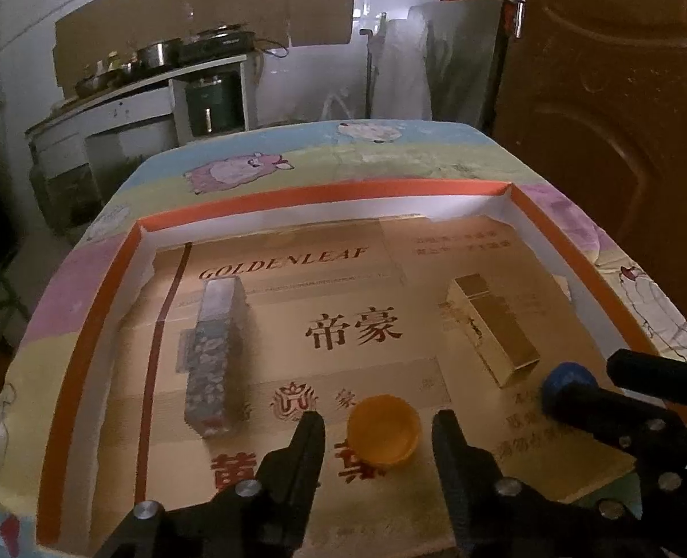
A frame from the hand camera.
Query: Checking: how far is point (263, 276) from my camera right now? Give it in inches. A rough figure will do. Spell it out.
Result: Nine inches
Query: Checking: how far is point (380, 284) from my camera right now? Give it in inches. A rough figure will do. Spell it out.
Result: Eight inches
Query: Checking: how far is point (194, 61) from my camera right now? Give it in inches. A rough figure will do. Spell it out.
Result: Forty-seven inches
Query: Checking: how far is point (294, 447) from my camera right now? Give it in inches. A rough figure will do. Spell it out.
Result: Four inches
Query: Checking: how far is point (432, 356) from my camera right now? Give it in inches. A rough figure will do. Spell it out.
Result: Seven inches
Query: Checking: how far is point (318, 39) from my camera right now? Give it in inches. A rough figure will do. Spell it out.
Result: Sixty-three inches
